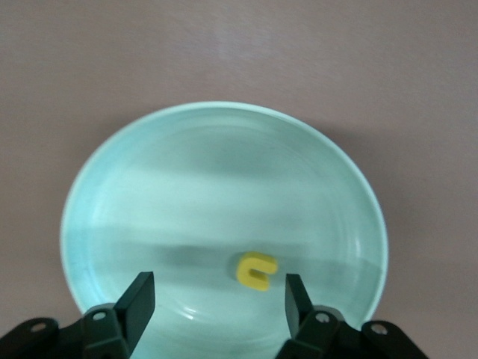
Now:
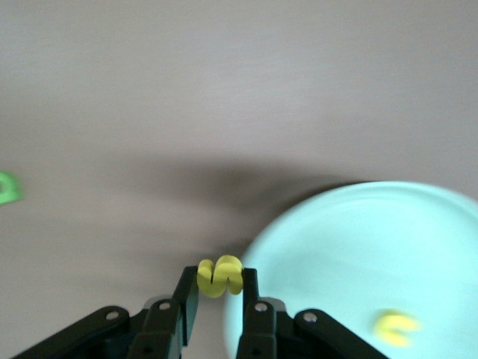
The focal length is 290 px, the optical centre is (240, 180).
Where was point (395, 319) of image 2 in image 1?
[252, 261]
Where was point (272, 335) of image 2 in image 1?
on the gripper
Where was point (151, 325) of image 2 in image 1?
on the gripper
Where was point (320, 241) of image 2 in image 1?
[164, 180]
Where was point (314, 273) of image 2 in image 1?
[165, 215]
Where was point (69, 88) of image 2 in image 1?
out of view
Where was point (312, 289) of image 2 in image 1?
[165, 232]
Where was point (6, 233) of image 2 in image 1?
out of view
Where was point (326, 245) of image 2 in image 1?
[172, 184]
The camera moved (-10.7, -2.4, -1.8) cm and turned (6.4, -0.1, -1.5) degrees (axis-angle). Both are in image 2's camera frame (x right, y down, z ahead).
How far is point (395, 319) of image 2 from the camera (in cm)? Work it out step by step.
Match in image 1: (252, 261)
Lens distortion: small
With the camera's turn undone = (252, 261) rotated by (-6.4, 0.1, 1.5) degrees = (250, 298)
Parallax in x = 250 - 395 = -145 px
Pixels from centre = 250 - 240 = 10 px
Depth = (focal length * move right - pixels from centre * move ahead) / parallax = (290 * (-10.7) - 10 * (-1.8)) / (-145) = (-3103 - (-18)) / (-145) = -3085 / (-145) = 21.3 cm
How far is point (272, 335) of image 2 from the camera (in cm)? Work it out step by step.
Match in image 1: it moves with the camera, so can't triangulate
Estimated depth ~ 9.6 cm
